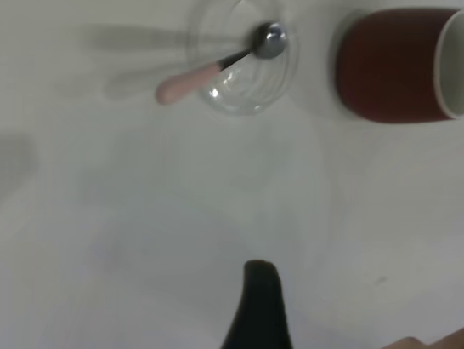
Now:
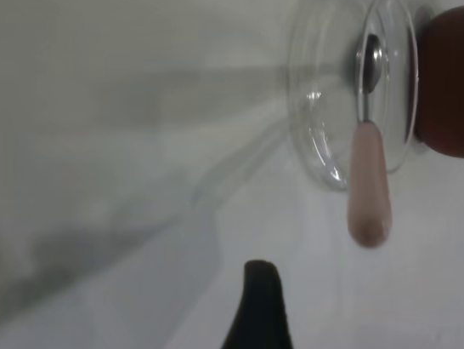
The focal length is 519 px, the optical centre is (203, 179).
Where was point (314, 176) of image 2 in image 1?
[212, 104]
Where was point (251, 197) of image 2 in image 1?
[151, 103]
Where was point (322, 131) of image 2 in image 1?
[221, 77]
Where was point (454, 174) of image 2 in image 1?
[411, 149]
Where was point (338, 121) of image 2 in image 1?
[240, 74]
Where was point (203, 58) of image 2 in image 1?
[115, 17]
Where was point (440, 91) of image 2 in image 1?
[344, 66]
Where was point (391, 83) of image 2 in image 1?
[307, 59]
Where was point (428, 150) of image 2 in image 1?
[364, 119]
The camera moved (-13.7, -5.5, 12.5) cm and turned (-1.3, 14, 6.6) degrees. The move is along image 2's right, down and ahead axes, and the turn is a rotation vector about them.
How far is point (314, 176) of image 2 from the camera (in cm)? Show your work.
Match in image 1: (212, 104)
Lens distortion: small
Corrected for the turn = (212, 104) rotated by (1.3, -14, -6.6) degrees = (73, 97)
Parallax in x = 73 - 314 = -241 px
Pixels from centre = 73 - 203 = -130 px
Depth = (focal length * move right - pixels from centre * move ahead) / parallax = (519 * (-13.7) - (-130) * 12.5) / (-241) = (-7110.3 - (-1625)) / (-241) = -5485.3 / (-241) = 22.8 cm
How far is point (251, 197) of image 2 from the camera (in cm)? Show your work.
Match in image 1: (151, 103)
Lens distortion: small
Corrected for the turn = (151, 103) rotated by (1.3, -14, -6.6) degrees = (7, 101)
Parallax in x = 7 - 251 = -244 px
Pixels from centre = 7 - 203 = -196 px
Depth = (focal length * move right - pixels from centre * move ahead) / parallax = (519 * (-13.7) - (-196) * 12.5) / (-244) = (-7110.3 - (-2450)) / (-244) = -4660.3 / (-244) = 19.1 cm
